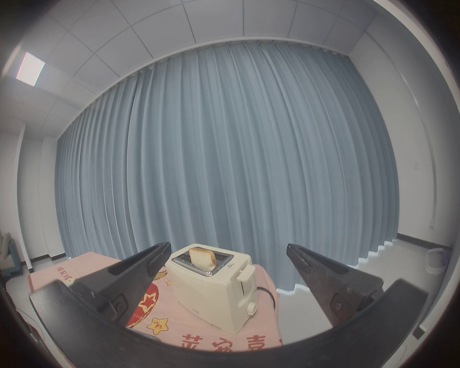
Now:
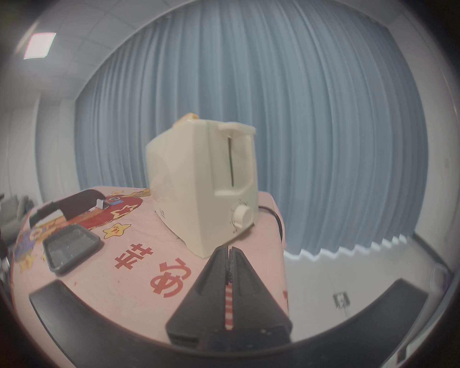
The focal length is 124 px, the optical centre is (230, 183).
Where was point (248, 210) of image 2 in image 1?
[255, 305]
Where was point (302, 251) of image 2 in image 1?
[296, 286]
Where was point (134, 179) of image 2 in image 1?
[121, 239]
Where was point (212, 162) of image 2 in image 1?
[235, 295]
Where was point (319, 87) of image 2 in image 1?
[289, 144]
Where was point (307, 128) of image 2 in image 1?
[282, 184]
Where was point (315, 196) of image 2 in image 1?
[297, 239]
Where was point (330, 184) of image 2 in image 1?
[309, 226]
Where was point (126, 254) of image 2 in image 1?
[185, 343]
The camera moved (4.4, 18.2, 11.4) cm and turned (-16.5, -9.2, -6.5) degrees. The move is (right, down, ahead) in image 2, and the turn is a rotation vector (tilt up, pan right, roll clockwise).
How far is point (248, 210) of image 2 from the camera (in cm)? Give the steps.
Same point in image 1: (255, 305)
Lens distortion: too large to triangulate
Estimated depth ≈ 15.9 cm
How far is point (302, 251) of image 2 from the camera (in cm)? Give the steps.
Same point in image 1: (296, 286)
Lens distortion: too large to triangulate
Estimated depth ≈ 98.4 cm
